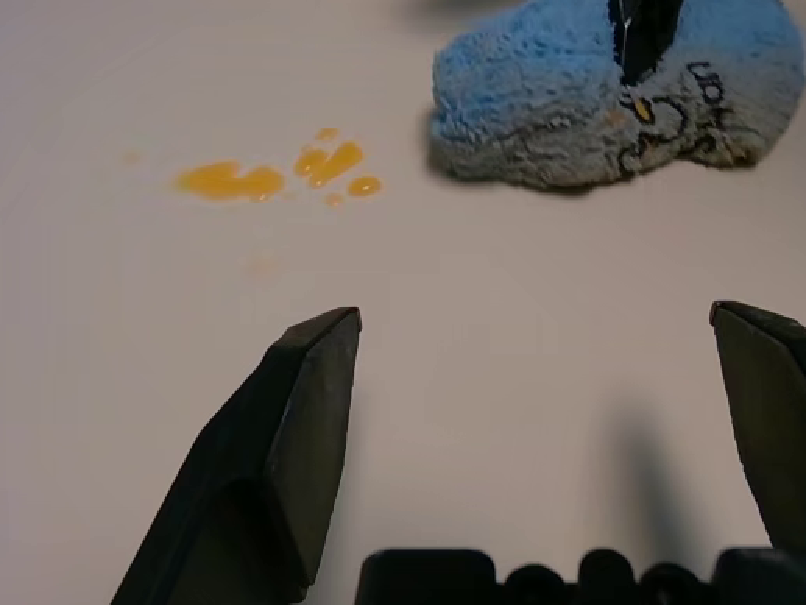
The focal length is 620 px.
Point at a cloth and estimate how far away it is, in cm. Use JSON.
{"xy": [537, 111], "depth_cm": 21.8}
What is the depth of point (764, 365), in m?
0.10
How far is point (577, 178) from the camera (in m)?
0.23
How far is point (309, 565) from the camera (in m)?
0.09
